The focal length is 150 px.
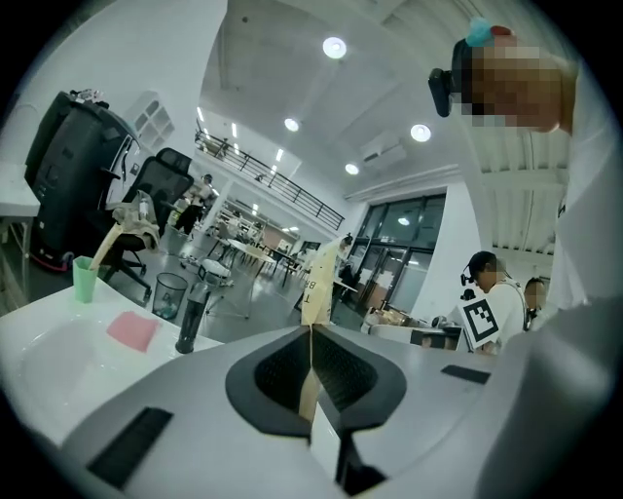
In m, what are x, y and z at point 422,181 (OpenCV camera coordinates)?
(3.831, -2.388, 4.028)

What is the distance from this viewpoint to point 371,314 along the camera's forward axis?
2.878m

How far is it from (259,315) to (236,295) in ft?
1.488

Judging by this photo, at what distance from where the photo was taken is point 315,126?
453.4 centimetres

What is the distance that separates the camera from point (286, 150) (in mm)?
6000

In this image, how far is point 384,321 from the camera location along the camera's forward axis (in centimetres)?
265.0

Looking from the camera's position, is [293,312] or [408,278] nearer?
[293,312]

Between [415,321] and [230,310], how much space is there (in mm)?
3274

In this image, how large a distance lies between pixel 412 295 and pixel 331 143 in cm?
599.0

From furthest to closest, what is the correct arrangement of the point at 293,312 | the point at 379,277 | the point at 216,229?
the point at 216,229 > the point at 379,277 > the point at 293,312

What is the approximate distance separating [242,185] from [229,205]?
1.123m

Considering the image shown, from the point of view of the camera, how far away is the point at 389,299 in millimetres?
3857

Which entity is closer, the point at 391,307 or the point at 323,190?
the point at 391,307

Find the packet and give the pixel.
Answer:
[319, 280]

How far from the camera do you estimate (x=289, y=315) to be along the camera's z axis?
206.1 centimetres

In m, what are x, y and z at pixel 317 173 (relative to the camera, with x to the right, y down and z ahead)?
(0.378, -3.904, 6.874)

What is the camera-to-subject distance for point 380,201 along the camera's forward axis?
5.900m

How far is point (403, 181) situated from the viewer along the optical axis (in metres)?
4.550
